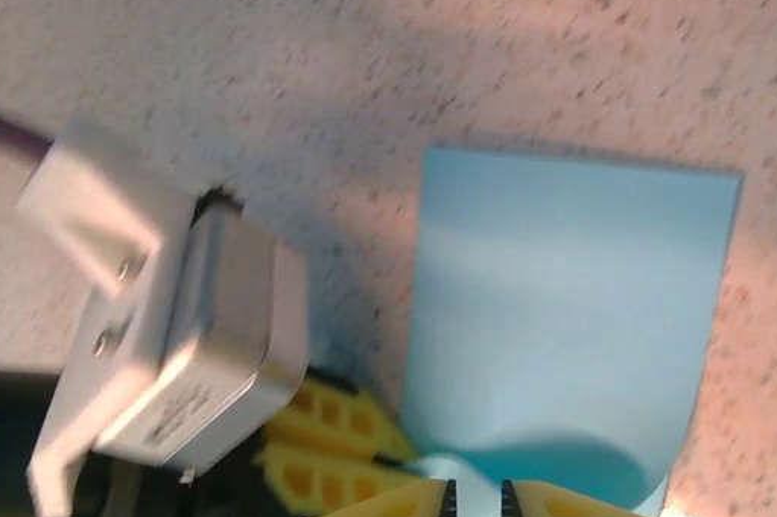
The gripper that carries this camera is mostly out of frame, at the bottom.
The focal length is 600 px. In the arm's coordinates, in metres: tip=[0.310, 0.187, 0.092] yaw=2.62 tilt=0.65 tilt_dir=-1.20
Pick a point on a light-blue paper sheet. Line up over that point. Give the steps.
Light-blue paper sheet: at (567, 274)
Where the gripper would land: (636, 390)
Error right in the image ≈ -0.021 m
Error up in the image ≈ 0.033 m
Image right, in the arm's axes = (cos(yaw), sin(yaw)) = (cos(2.62), sin(2.62)) = (-0.867, 0.498)
Image up, in the arm's axes = (-sin(yaw), cos(yaw)) = (-0.498, -0.867)
Move = error right × image right + error up × image up = -0.021 × (-0.867, 0.498) + 0.033 × (-0.498, -0.867) = (0.002, -0.039) m
New position = tip + move = (0.310, 0.187) + (0.002, -0.039) = (0.312, 0.148) m
Distance to move = √(0.002² + (-0.039)²) = 0.039 m
Lined up to begin with (within 0.02 m)? 0.039 ≥ 0.02, so no
